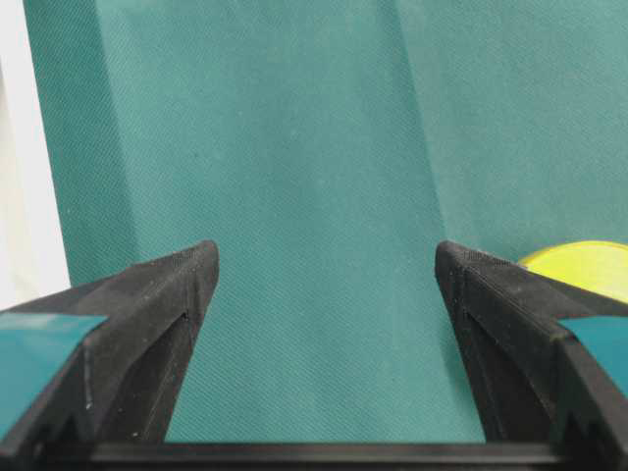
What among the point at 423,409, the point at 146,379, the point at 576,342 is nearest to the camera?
the point at 576,342

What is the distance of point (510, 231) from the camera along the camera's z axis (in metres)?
0.237

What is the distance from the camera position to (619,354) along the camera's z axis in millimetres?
90

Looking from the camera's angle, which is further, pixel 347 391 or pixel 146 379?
pixel 347 391

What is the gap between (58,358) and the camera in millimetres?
92

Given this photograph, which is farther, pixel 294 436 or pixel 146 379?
pixel 294 436

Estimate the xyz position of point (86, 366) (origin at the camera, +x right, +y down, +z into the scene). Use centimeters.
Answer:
(-3.3, 2.0, 9.4)

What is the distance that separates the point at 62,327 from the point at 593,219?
202mm

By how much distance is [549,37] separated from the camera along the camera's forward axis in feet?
0.797

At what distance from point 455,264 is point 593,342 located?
53 millimetres

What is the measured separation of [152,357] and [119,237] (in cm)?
11.9

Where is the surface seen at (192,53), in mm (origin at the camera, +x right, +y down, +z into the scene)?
(-45, -72, 252)

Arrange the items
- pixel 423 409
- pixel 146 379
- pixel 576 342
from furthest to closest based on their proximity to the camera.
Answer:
pixel 423 409, pixel 146 379, pixel 576 342

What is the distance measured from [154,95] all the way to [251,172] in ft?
0.166

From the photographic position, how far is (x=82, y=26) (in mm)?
256

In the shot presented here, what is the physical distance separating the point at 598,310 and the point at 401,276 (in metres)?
0.133

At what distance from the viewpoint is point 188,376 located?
0.787 feet

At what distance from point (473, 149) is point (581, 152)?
0.041m

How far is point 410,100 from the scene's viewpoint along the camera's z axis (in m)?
0.244

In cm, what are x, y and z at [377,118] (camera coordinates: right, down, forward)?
(2.9, -4.4, 24.4)

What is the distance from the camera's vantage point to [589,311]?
106 millimetres

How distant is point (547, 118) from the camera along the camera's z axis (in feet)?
0.788

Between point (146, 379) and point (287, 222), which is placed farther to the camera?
point (287, 222)
